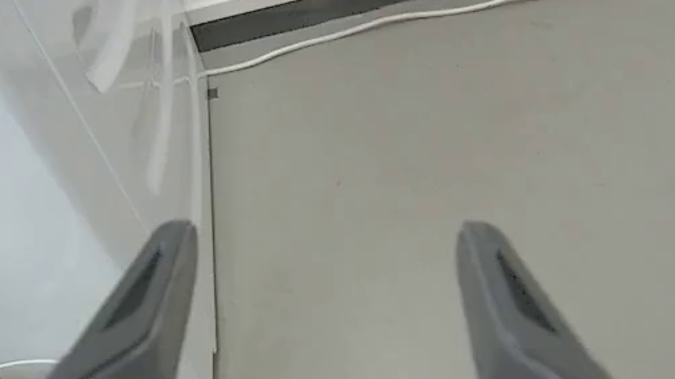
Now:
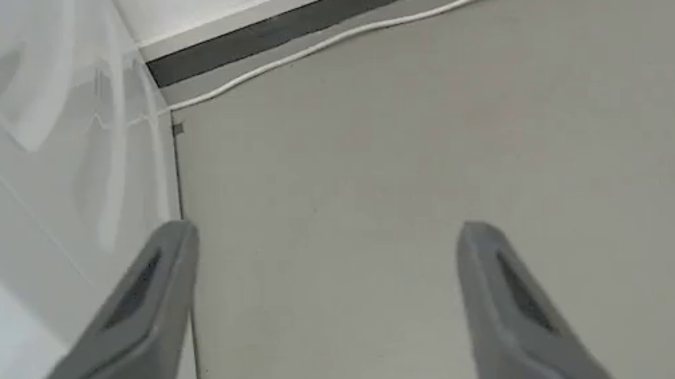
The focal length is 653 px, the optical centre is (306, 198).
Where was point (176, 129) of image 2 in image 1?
[211, 93]
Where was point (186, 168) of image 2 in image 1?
[218, 131]
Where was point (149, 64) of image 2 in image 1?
[192, 28]
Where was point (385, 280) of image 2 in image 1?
[398, 255]
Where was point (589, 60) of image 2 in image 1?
[614, 71]
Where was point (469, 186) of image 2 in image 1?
[486, 177]
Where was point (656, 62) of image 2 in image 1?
out of view
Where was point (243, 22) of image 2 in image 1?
out of view
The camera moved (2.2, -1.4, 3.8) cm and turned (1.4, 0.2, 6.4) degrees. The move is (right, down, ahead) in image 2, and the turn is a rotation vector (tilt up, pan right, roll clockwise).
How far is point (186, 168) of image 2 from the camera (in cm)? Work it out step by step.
Match in image 1: (218, 131)
Lens distortion: small
Corrected for the turn = (218, 131) rotated by (-1.4, -0.2, -6.4) degrees = (210, 157)
Parallax in x = 210 - 186 = 24 px
Pixels from centre = 210 - 306 = -96 px
Depth = (focal length * move right - pixels from centre * move ahead) / parallax = (653 * 2.2 - (-96) * 3.8) / 24 = (1436.6 - (-364.8)) / 24 = 1801.4 / 24 = 75.1 cm
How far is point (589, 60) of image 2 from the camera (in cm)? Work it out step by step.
Match in image 1: (614, 71)
Lens distortion: small
Corrected for the turn = (614, 71) rotated by (-1.4, -0.2, -6.4) degrees = (595, 55)
Parallax in x = 595 - 589 = 6 px, too small to triangulate
Depth: about 70.4 cm
